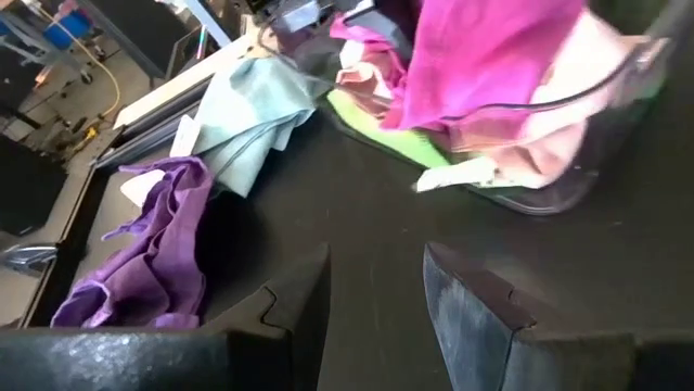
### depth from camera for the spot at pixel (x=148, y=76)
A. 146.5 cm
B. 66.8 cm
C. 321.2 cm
C.

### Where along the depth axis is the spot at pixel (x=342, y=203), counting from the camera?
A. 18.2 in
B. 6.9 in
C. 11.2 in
C.

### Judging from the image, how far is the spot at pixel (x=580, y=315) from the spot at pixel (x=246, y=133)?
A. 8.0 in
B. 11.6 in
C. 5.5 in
B.

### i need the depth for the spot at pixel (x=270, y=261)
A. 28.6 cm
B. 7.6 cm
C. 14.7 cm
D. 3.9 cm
A.

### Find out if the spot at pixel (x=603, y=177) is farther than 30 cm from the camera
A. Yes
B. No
B.

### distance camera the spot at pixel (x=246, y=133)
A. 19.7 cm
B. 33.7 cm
B.

